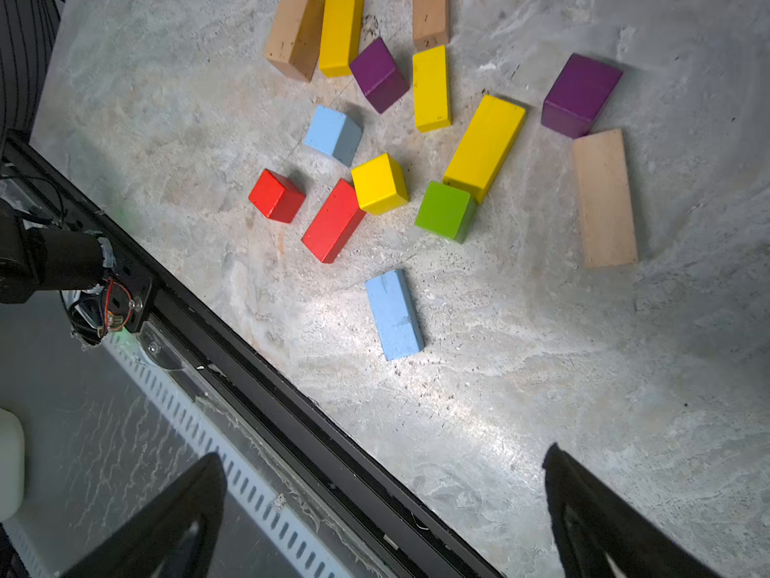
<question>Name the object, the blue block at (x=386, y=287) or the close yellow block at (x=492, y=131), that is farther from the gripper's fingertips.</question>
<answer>the close yellow block</answer>
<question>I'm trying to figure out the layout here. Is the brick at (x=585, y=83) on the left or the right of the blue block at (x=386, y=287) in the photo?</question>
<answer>right</answer>
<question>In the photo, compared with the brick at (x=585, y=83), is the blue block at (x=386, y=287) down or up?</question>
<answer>down</answer>
